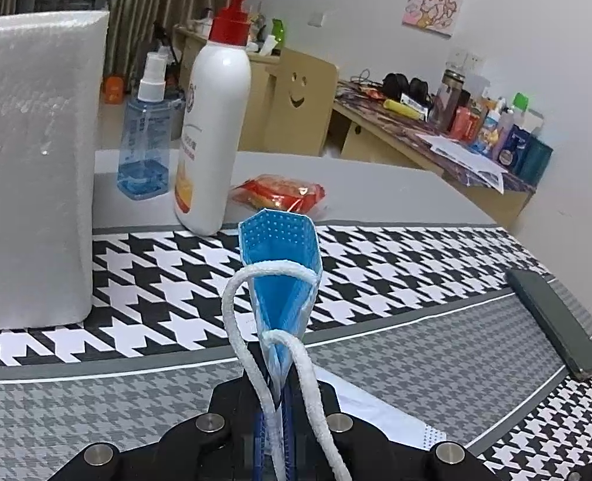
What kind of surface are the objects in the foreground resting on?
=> They are resting on a table with a black, white and grey houndstooth pattern.
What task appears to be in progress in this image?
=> Folding or handling a face mask
At what distance from the camera does the folded blue face mask at 281,261 appear?
=> about 8.2cm
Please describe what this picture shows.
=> A black gripper holds a folded blue face mask with white ear loops above a patterned table, on which there are a white bottle with a red top, a clear blue spray bottle, a red-wrapped packet and a dark phone-like object, with a cluttered desk and a chair in the background.
